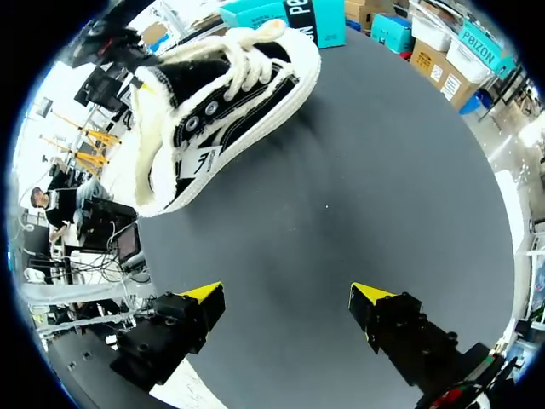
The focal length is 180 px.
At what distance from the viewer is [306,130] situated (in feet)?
0.765

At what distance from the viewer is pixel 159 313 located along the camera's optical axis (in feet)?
0.209

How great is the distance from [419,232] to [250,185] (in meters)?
0.234

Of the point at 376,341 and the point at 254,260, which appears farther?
the point at 254,260

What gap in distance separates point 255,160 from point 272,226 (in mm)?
94

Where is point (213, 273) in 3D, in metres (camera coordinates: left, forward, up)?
(0.096, 0.221, -0.077)

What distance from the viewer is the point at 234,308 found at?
0.209 meters

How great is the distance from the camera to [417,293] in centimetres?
17.3

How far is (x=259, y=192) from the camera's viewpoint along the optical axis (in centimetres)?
22.8

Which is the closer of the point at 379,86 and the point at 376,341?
the point at 376,341

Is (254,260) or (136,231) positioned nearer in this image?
(254,260)

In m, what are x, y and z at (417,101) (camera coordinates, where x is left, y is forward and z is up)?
(-0.251, 0.213, 0.217)

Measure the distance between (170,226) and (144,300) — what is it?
1.111m

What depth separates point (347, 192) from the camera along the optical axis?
21.0 centimetres

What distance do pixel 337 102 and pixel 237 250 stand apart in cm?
26.7

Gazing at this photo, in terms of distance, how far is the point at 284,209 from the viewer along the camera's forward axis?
21.9cm

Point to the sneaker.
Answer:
(223,89)

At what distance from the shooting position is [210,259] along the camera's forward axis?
22.5cm
